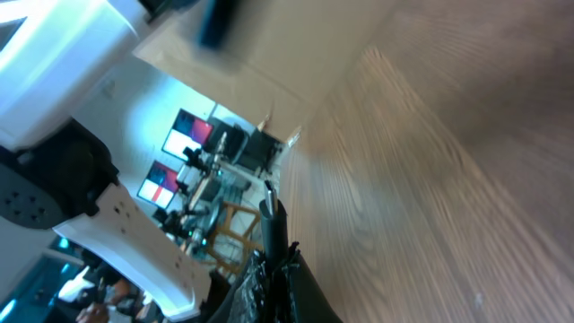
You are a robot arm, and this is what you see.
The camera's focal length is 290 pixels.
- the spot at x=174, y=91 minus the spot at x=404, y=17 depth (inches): 114.0
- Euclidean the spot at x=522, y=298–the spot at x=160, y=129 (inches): 151.8
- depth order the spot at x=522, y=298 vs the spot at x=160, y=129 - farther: spot at x=160, y=129
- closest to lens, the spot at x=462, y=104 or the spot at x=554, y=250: spot at x=554, y=250
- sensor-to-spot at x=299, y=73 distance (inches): 31.9
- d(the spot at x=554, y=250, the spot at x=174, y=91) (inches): 148.1
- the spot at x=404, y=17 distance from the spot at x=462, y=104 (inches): 14.4
